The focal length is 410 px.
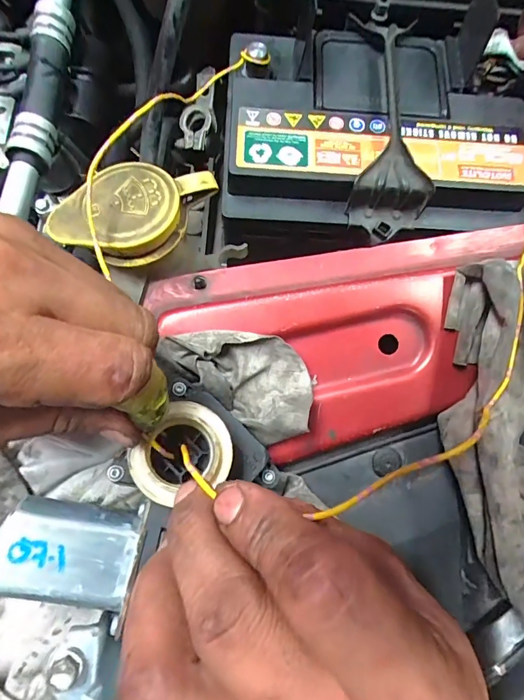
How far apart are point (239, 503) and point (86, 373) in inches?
2.35

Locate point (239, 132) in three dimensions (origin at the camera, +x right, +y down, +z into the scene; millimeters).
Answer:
(-16, -150, 286)

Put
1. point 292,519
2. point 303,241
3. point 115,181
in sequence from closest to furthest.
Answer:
point 292,519
point 115,181
point 303,241

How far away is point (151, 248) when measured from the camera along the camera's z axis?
0.714 ft

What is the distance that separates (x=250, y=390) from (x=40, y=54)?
0.32 m

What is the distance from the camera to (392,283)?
23.4 cm

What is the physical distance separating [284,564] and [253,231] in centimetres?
24.7

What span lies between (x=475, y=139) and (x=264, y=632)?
0.33m

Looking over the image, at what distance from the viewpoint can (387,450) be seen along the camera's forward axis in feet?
0.80

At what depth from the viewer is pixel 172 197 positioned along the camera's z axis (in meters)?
0.22

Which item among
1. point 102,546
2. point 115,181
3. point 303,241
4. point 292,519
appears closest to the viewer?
point 292,519

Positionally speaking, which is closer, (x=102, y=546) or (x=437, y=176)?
(x=102, y=546)

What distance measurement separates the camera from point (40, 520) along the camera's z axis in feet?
0.56

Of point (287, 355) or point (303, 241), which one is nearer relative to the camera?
point (287, 355)

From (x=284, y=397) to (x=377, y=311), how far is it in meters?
0.07

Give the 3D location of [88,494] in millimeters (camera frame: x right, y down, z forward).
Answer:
(-85, 70, 202)

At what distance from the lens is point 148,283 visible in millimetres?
246

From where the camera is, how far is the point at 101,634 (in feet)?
0.56

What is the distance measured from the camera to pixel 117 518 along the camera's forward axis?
0.18 meters

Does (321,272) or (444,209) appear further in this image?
(444,209)

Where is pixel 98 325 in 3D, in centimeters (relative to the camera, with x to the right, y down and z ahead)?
(-5.2, -0.8, 13.3)

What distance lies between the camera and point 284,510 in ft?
0.39

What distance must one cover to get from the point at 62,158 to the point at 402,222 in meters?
0.37
